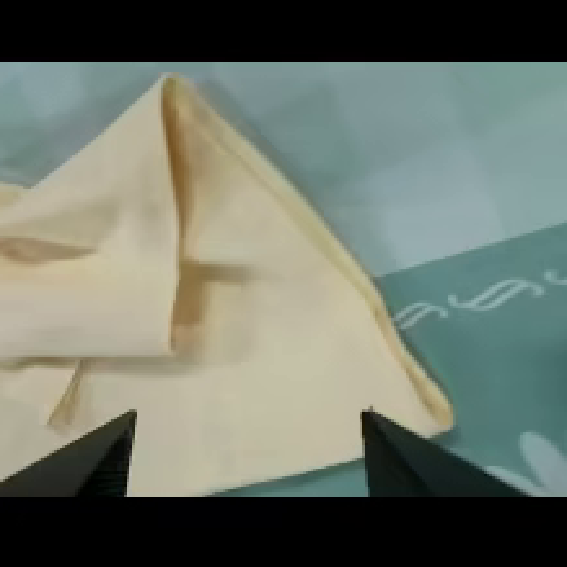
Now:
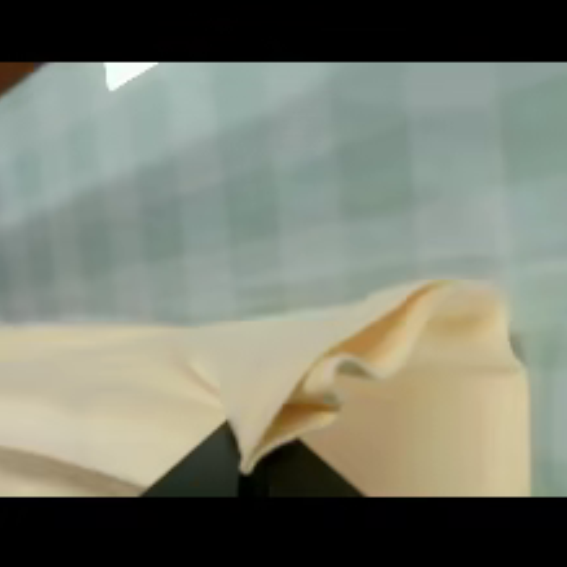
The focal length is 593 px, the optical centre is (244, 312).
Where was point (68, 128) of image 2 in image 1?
out of view
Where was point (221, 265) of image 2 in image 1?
out of view
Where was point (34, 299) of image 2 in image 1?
out of view
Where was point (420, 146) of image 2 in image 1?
out of view
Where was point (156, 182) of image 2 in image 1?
out of view
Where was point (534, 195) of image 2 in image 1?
out of view
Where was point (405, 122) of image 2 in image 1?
out of view
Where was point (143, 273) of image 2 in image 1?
out of view
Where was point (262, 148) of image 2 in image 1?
out of view
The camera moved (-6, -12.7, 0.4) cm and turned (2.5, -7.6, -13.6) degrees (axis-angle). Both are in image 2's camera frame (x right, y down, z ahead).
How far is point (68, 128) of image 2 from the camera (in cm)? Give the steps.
Same point in image 1: out of view, so can't triangulate
Depth by eye: about 43.7 cm
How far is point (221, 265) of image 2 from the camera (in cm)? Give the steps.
Same point in image 1: out of view, so can't triangulate
Depth by eye: about 34.8 cm
